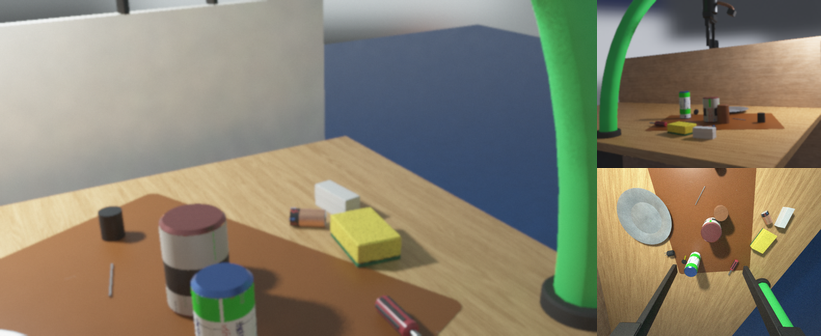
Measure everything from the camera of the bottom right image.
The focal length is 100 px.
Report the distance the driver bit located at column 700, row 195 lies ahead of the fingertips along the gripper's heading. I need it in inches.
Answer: Still 12.9 in.
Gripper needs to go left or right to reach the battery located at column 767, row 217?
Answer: My answer: right.
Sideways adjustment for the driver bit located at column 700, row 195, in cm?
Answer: Maybe 4.2 cm to the left.
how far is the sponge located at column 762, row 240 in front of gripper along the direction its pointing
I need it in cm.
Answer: That'd be 29.4 cm.
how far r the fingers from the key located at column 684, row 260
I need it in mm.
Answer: Estimated at 410 mm.
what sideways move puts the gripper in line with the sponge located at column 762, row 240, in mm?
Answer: My estimate is 223 mm to the right.
